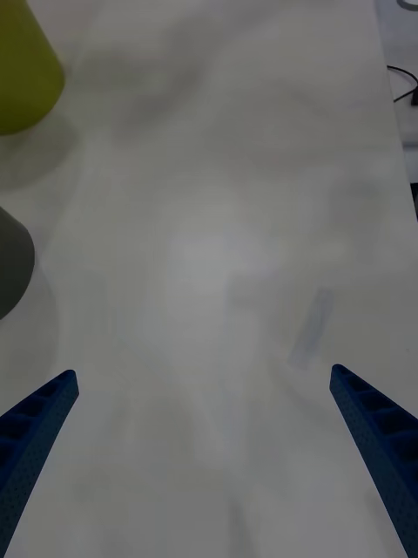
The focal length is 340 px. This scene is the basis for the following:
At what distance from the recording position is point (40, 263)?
1.394 ft

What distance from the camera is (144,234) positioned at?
0.41 meters

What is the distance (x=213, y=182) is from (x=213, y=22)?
10.48 inches

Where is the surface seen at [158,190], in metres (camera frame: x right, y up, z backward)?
(-0.060, 0.111, -0.422)

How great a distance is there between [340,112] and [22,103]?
41.8cm

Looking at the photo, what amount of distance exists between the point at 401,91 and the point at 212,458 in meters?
1.41

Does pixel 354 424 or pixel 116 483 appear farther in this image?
pixel 116 483

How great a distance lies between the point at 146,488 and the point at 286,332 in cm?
19.7

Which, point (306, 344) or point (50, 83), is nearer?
point (306, 344)

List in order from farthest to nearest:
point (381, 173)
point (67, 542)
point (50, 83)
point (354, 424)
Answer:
point (50, 83) → point (381, 173) → point (67, 542) → point (354, 424)

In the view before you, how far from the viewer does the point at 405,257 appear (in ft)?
1.11

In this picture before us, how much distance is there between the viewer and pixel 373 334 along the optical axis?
1.053 ft

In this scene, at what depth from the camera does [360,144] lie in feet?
1.26

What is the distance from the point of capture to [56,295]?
0.41m

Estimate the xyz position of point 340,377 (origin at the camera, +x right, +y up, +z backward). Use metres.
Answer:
(0.056, -0.041, -0.144)

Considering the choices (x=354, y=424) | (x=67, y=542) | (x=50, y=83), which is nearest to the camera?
(x=354, y=424)

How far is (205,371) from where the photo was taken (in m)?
0.34

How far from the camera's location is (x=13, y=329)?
16.12 inches

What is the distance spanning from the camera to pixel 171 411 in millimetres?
334

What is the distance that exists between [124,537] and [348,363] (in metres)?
0.26

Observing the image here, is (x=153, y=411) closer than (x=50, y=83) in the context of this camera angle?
Yes

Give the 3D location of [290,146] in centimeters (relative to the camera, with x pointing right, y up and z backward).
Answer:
(9.8, 15.9, -40.3)

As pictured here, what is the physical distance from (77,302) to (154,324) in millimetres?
101
